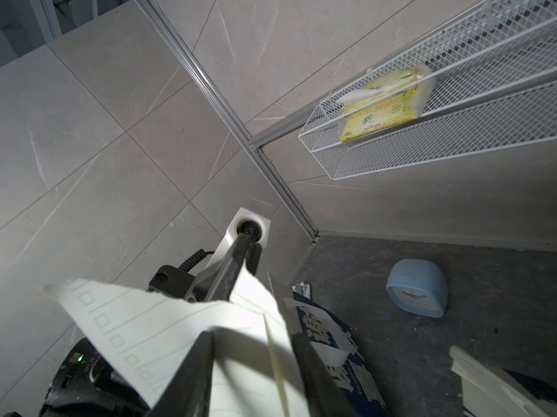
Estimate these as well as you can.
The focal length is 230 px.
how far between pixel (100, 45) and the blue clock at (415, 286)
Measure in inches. ~36.4 inches
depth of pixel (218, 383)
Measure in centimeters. ~8.1 centimeters
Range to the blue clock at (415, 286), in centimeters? ~47.3 centimeters
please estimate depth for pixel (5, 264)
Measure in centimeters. ~46.7 centimeters
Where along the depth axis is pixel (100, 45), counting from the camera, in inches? ~22.8 inches
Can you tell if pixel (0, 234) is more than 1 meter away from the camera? No
